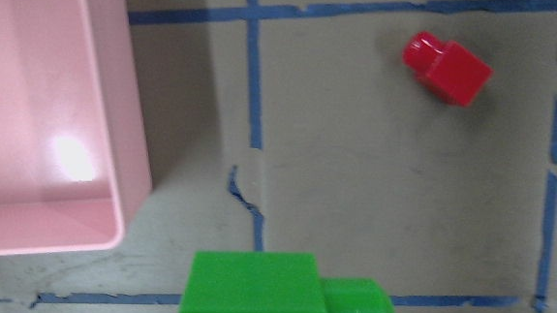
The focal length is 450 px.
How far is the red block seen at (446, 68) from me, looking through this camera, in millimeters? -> about 319 millimeters
